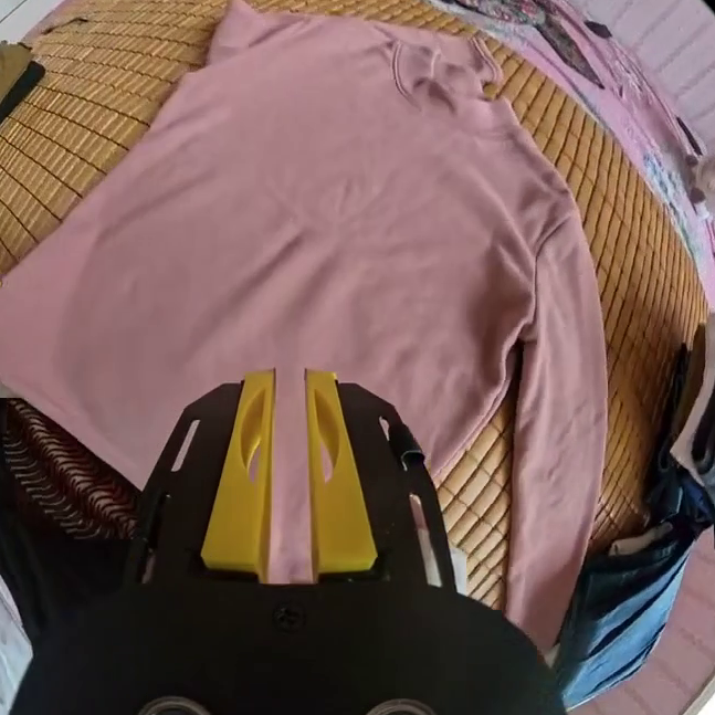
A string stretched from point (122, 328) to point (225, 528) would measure 27.5 cm.
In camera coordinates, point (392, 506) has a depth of 7.0 cm.
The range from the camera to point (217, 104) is 26.5 cm.
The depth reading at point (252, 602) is 4.1 cm.
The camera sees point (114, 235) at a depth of 23.6 cm.
